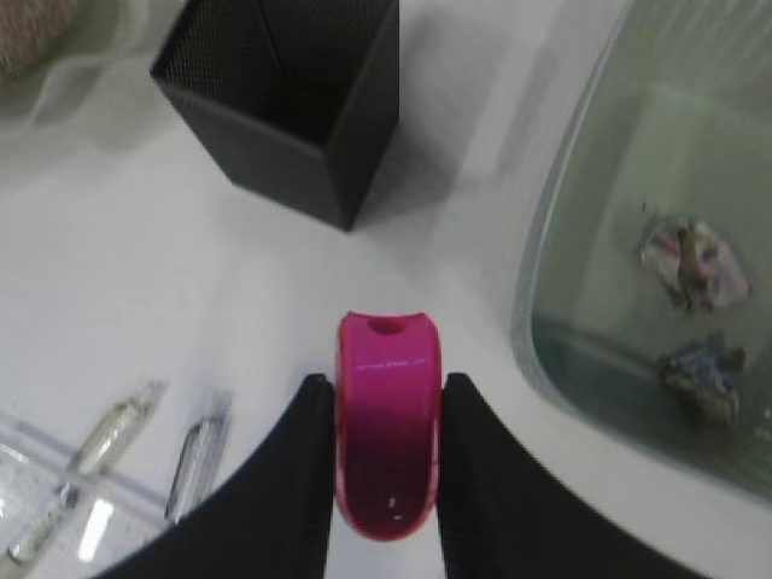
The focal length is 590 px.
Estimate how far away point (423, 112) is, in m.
0.33
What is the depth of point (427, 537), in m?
0.29
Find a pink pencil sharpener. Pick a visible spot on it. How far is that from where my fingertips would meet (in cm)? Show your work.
Where the fingertips would meet: pixel (382, 390), depth ≈ 12.1 cm
Pink pencil sharpener: pixel (389, 422), depth ≈ 10.6 cm
Forward = object depth − fingertip depth = 10.6 − 12.1 = -1.5 cm
Right of the fingertips ≈ 0.1 cm
Down from the fingertips ≈ 0.2 cm
Distance = √(forward² + right² + down²) = √((-1.5)² + 0.1² + 0.2²) = 1.5 cm
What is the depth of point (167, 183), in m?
0.33
